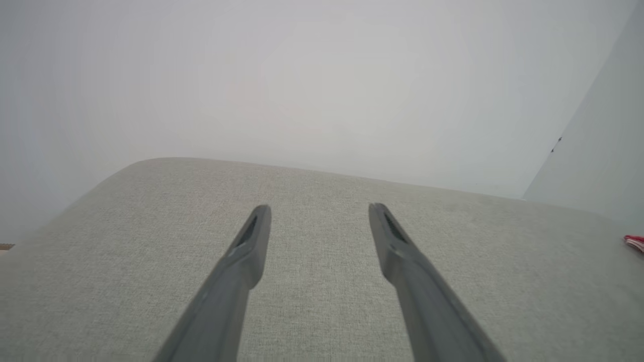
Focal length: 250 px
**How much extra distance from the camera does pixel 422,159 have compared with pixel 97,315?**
48.0 centimetres

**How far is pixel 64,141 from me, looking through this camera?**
58.1 centimetres

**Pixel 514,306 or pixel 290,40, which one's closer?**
pixel 514,306

